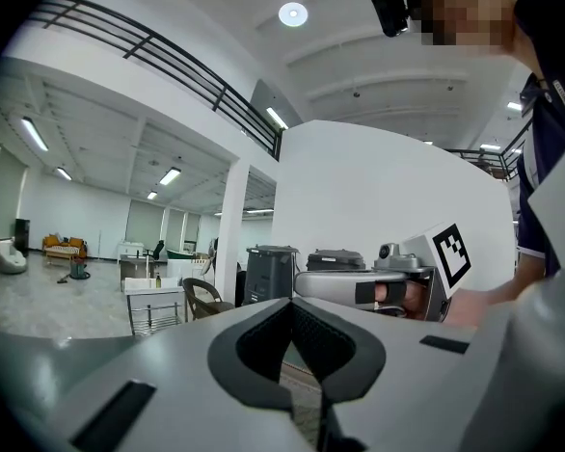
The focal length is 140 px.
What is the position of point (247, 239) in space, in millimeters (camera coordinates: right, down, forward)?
(-1478, 565, 6011)

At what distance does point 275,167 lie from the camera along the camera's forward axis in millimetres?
2739

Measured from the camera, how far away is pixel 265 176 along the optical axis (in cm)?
260.2

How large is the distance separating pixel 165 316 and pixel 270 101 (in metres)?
5.43

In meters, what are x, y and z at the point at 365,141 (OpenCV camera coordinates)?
(1.336, -1.385, 1.965)

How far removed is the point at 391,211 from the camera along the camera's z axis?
1.68m

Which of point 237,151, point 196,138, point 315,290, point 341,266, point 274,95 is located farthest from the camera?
point 274,95

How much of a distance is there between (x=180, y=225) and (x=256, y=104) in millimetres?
5285

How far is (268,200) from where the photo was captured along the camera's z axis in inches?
181.65

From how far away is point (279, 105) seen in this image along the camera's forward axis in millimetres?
3458

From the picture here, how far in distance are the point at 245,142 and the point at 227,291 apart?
2.22 m

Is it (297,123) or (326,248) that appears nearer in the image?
(326,248)

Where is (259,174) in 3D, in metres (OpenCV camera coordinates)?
(-0.413, -0.928, 2.552)

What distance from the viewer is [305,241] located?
229.2 centimetres

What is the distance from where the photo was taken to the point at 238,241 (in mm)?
2016

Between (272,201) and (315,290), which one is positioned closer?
(315,290)

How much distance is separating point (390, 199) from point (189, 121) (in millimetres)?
2738

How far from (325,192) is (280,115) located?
339.8 cm

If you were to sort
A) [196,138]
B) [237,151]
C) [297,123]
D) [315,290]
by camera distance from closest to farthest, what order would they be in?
[315,290]
[196,138]
[237,151]
[297,123]

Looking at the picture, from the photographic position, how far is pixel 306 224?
7.645 feet

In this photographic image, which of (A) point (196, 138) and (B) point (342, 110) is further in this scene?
(B) point (342, 110)

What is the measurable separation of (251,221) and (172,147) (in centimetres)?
428.8

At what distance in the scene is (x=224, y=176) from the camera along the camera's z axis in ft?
10.15
